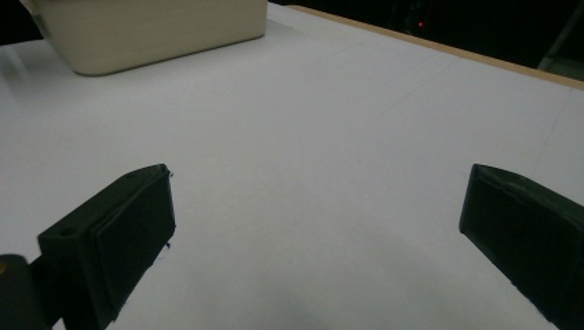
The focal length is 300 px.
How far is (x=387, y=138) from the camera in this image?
240 mm

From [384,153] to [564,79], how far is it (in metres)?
0.354

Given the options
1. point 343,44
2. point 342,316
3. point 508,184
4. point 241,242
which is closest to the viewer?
point 508,184

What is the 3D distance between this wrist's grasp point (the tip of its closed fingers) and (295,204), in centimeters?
7.2

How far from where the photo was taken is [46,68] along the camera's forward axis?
1.031 ft

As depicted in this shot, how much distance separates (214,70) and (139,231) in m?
0.283

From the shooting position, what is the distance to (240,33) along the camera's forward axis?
0.387 meters

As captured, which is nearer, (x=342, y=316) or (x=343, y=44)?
(x=342, y=316)

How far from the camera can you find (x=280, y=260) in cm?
15.2

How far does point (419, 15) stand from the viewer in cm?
167.6

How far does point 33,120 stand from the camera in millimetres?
239

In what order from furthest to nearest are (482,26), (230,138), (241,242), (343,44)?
(482,26), (343,44), (230,138), (241,242)

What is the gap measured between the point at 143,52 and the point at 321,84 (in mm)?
192

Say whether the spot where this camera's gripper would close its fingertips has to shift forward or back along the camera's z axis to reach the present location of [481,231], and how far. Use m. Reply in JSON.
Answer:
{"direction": "back", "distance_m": 0.031}

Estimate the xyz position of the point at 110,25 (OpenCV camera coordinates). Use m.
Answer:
(-0.172, -0.133, 0.283)

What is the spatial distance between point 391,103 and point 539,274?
0.236 metres

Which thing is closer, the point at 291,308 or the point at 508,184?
the point at 508,184

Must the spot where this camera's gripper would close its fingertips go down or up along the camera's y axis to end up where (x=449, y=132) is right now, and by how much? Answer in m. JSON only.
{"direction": "up", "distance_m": 0.033}

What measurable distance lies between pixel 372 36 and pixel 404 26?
4.777 feet

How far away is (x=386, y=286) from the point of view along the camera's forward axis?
0.144 m

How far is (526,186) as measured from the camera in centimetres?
7.4

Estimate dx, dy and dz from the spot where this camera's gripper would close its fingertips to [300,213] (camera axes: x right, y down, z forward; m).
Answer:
(-0.003, 0.022, 0.064)

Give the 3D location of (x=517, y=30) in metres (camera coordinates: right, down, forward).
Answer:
(0.993, -0.590, 1.307)

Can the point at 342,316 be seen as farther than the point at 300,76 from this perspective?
No

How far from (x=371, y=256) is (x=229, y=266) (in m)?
0.073

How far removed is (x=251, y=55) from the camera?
36.3 cm

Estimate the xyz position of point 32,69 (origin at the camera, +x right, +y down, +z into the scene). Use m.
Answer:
(-0.269, -0.099, 0.309)
